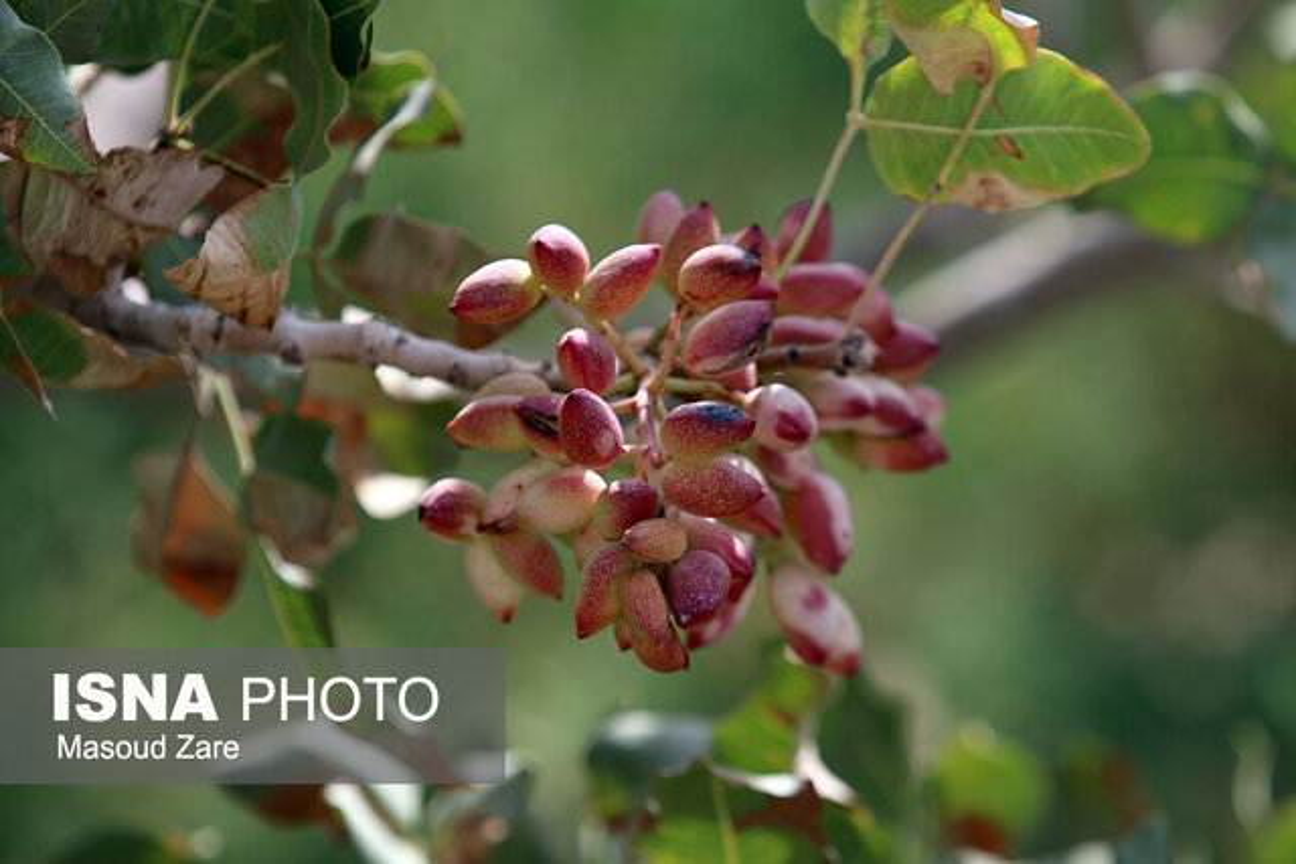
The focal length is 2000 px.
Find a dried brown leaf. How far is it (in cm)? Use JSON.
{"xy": [108, 211], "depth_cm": 45.7}
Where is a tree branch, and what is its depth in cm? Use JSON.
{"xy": [278, 340], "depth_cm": 48.5}
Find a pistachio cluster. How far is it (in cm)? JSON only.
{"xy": [687, 432], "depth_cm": 41.8}
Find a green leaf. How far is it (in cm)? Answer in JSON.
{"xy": [1007, 138], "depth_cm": 47.0}
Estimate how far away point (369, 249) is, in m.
0.52
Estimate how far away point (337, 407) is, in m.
0.54
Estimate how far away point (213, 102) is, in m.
0.52
